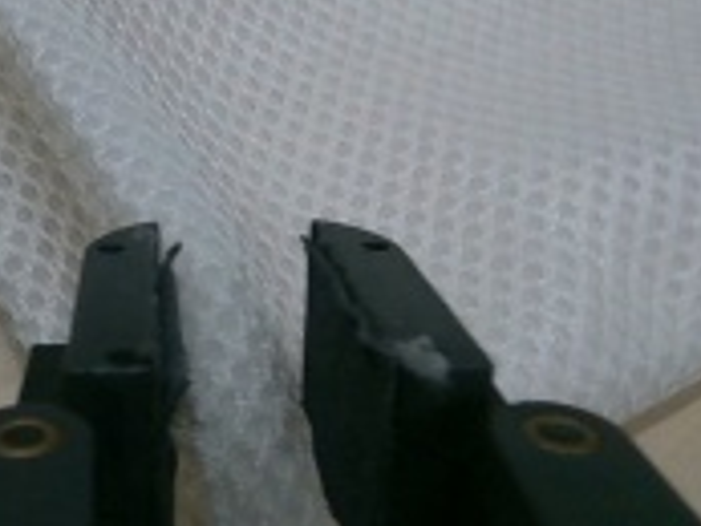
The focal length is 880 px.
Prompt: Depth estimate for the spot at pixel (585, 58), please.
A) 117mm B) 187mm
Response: B

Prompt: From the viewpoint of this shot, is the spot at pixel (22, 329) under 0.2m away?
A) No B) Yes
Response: B

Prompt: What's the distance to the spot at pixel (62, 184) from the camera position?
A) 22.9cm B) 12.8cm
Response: B

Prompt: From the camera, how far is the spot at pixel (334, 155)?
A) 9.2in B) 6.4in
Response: B

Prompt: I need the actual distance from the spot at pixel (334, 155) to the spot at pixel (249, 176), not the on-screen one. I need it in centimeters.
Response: 1.8cm

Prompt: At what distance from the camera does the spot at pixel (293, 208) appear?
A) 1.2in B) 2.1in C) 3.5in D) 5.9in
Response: D

